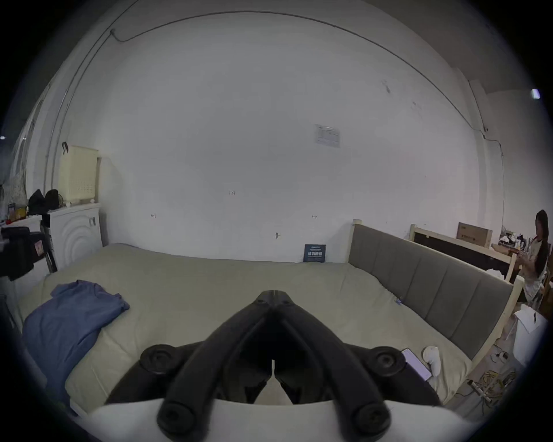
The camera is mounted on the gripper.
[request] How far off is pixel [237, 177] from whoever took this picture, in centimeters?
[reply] 109.3 cm
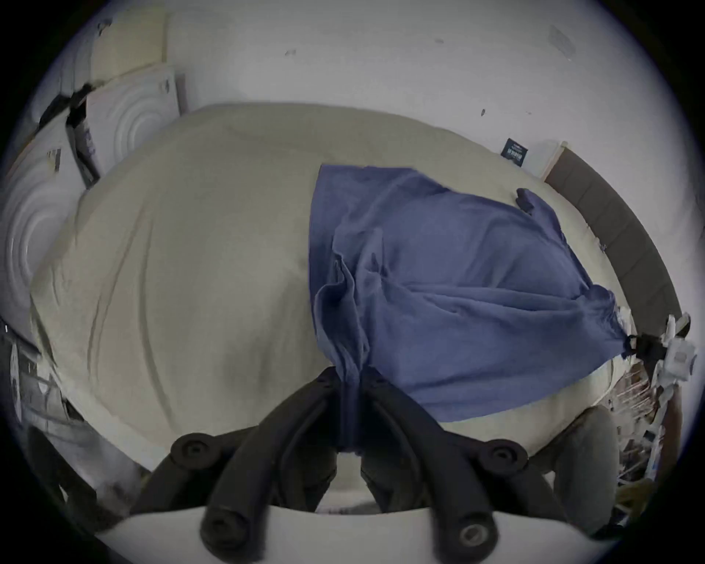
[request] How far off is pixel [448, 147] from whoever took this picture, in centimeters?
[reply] 53.1 cm
